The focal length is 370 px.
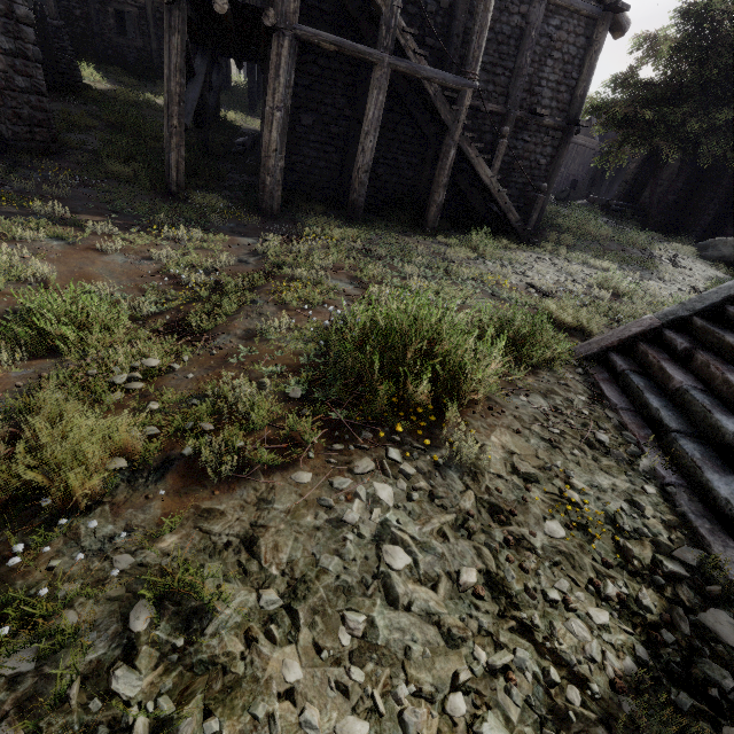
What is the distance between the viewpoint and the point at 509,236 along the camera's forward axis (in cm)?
1327

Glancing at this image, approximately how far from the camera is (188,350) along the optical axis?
378cm

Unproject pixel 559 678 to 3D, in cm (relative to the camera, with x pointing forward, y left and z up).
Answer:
(176, -92, -149)

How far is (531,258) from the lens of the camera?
10766 millimetres

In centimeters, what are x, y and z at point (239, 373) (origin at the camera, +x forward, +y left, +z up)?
(344, 120, -6)

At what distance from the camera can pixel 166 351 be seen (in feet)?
12.5

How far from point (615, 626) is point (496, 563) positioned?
2.21 feet

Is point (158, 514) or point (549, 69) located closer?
point (158, 514)

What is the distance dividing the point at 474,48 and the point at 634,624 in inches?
464

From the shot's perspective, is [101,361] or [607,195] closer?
[101,361]

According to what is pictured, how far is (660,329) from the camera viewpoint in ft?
15.3

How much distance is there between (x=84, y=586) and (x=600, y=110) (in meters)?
28.3

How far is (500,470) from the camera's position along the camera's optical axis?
2.95 m

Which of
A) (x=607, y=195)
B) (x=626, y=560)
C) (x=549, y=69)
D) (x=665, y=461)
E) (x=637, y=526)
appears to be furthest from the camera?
(x=607, y=195)

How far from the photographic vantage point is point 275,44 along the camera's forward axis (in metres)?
8.22

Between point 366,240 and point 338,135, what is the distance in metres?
4.97

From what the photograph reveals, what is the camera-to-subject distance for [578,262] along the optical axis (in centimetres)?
1148

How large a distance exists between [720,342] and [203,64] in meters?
13.7

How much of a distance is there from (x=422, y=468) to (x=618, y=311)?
21.5ft

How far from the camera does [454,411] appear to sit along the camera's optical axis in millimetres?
3205

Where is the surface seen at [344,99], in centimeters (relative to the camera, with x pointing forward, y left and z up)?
(1085, 66, 792)

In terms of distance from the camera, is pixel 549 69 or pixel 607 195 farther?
pixel 607 195

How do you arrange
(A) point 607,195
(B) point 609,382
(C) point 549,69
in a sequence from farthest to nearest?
(A) point 607,195 → (C) point 549,69 → (B) point 609,382
